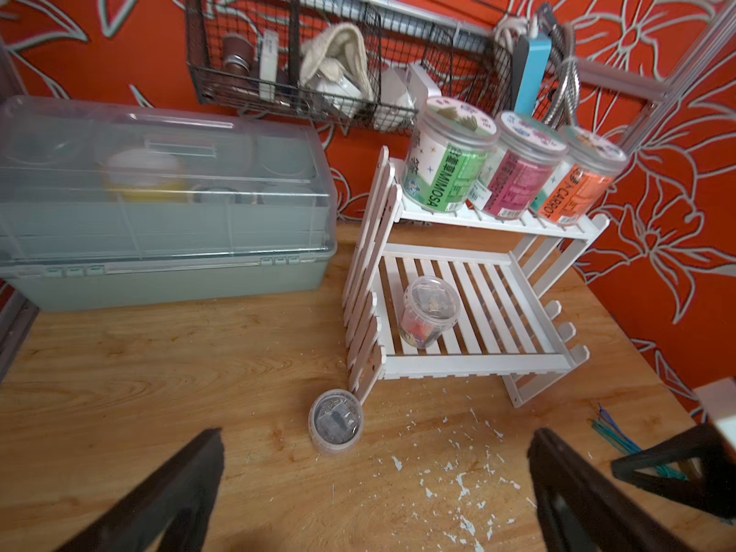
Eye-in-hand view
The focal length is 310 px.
Is the surface at (557, 159) less than 500 millimetres from the camera? Format: JSON
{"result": true}
What's the depth to the surface at (451, 303) in millimeters? Format: JSON
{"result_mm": 375}
how far the surface at (310, 126) from the surface at (653, 321)
Report lengths in millimeters. Format: JSON
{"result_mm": 879}
Less than 150 millimetres between the lens and the surface at (429, 145)? Format: JSON
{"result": false}
which one closer to camera, the surface at (447, 141) or the surface at (554, 54)? Format: JSON
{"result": "surface at (447, 141)"}
